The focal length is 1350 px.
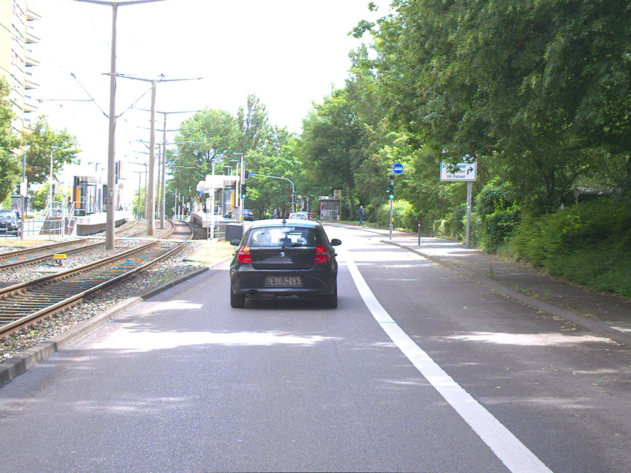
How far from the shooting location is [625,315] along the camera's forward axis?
63.1 feet

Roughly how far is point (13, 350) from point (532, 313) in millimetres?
9074

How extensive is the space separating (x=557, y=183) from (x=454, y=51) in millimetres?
16413

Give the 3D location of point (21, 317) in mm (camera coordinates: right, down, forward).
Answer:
(-4384, 1210, 20150)

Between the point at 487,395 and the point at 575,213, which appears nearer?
the point at 487,395

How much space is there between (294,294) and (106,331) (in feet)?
13.0

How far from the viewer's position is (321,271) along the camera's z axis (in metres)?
20.6

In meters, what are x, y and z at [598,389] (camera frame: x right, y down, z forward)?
(2.52, 1.35, 12.02)

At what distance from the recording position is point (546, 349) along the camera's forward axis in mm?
15529

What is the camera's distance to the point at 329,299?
21.0 meters

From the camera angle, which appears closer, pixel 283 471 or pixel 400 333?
pixel 283 471

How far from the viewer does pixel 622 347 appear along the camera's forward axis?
16.0 meters

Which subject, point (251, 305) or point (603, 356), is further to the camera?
point (251, 305)

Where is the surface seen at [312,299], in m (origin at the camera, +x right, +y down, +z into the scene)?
(-0.05, 0.97, 20.94)

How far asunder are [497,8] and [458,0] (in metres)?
0.86

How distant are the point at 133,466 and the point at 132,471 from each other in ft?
0.26

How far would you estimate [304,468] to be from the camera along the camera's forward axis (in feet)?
26.9

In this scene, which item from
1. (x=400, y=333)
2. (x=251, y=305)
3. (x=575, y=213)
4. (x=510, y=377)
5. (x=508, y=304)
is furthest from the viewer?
(x=575, y=213)

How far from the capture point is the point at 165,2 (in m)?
54.6

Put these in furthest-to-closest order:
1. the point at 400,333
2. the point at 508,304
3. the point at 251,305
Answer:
1. the point at 508,304
2. the point at 251,305
3. the point at 400,333

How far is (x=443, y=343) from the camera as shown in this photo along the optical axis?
52.9 ft

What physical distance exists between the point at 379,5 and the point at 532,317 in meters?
12.9

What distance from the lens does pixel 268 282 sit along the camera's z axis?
2036cm
